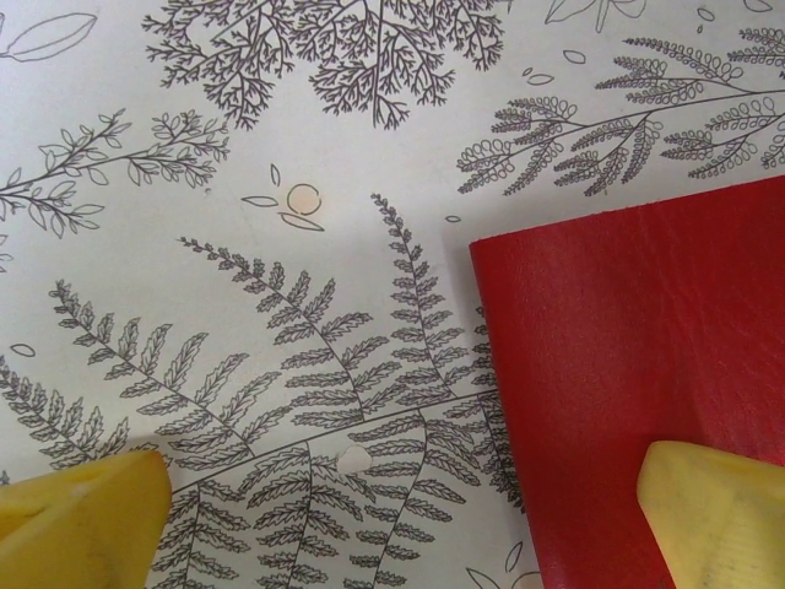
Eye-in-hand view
<question>Which direction, left or right, aligns the end effector with the red cover located at x=626, y=368?</question>
<answer>Right</answer>
<question>Robot, how far forward along the gripper's axis is the red cover located at x=626, y=368 from your fingertips? Roughly is fine. Say it as you would aloud.</question>
<answer>One centimetre</answer>
<question>For the red cover located at x=626, y=368, give the up-or-down offset from the gripper's boresight in the wrist image. Roughly is fine. Say it as you would aloud.</question>
<answer>Up: two centimetres</answer>
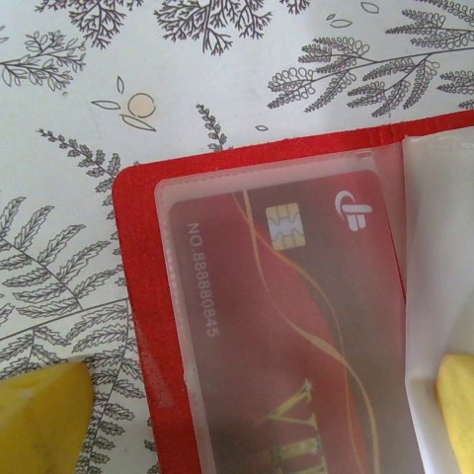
<question>Robot, how far forward along the gripper's axis is the red credit card located at x=282, y=327 from your fingertips? Roughly is fine. Say it as you would aloud.</question>
<answer>One centimetre</answer>
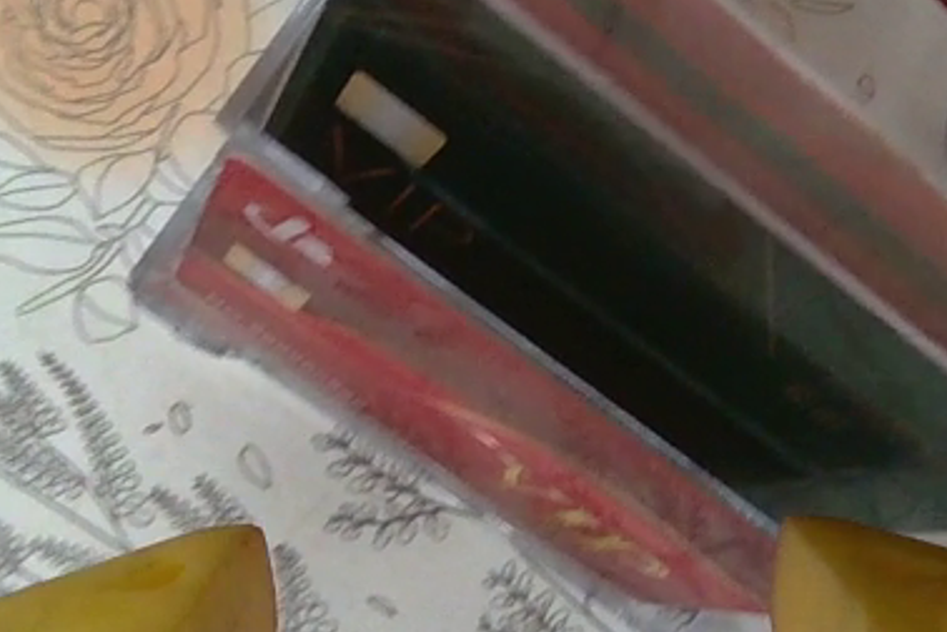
<question>Robot, how far forward along the gripper's axis is the small flat red credit cards located at x=457, y=410 from your fingertips? Roughly is fine. Say it as you would aloud.</question>
<answer>Three centimetres</answer>
